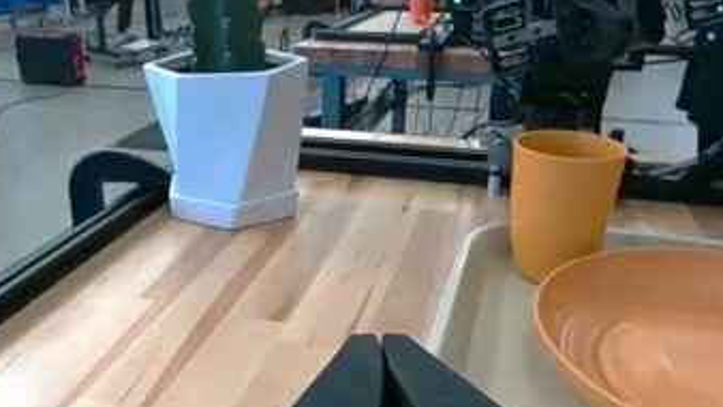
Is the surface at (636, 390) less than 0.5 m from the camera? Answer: Yes.
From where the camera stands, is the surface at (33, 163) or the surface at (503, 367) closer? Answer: The surface at (503, 367).
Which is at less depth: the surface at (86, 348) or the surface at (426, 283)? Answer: The surface at (86, 348).
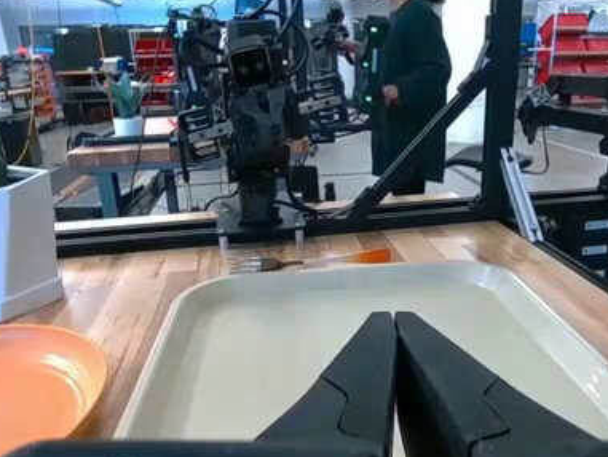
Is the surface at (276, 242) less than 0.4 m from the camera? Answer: No.
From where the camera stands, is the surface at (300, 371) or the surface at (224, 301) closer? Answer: The surface at (300, 371).
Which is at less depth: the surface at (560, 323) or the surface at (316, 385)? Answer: The surface at (316, 385).
